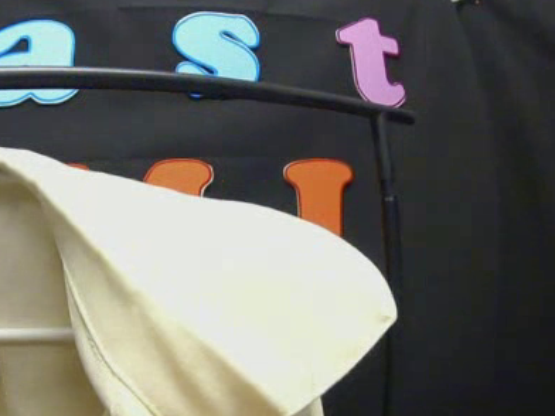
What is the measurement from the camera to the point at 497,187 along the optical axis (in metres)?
1.225

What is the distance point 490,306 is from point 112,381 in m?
1.232

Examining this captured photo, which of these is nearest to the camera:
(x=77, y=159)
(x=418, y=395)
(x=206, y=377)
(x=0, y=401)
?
(x=206, y=377)

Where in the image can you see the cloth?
[206,314]

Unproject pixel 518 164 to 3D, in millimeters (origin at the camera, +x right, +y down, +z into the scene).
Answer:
(723, -168, 1206)

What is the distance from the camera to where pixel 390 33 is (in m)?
1.168

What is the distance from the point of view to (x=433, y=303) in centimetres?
106.1

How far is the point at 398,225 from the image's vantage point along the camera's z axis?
0.448 metres

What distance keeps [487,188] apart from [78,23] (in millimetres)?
1148

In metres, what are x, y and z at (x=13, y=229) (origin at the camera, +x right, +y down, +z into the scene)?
(-0.148, 0.011, 0.225)

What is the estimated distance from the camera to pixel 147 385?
13.5cm

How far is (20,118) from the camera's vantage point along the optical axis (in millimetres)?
797

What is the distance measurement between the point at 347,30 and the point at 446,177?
0.497 m

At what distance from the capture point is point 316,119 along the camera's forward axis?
101.3 cm

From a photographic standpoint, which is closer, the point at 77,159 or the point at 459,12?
the point at 77,159

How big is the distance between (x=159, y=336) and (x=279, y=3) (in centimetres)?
111.6

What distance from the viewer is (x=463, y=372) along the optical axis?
1078 millimetres

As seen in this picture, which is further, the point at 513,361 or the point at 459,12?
the point at 459,12
